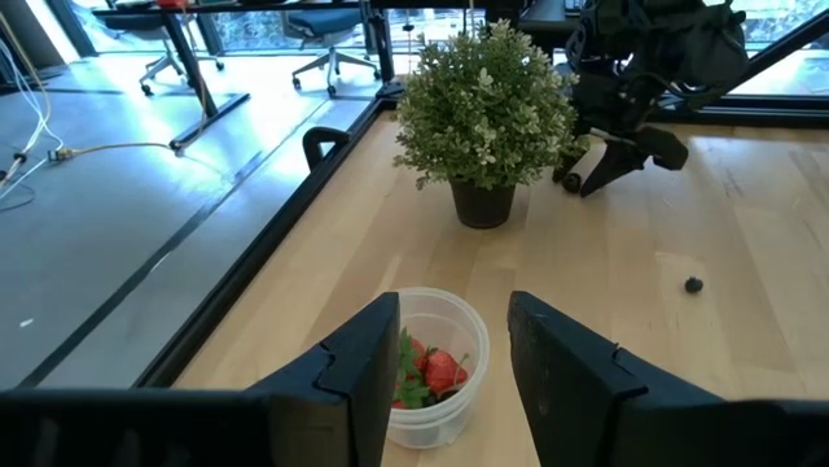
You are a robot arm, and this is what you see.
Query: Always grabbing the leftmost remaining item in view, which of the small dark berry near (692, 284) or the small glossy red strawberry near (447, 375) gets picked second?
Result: The small dark berry
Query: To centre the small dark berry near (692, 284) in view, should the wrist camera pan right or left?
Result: Right
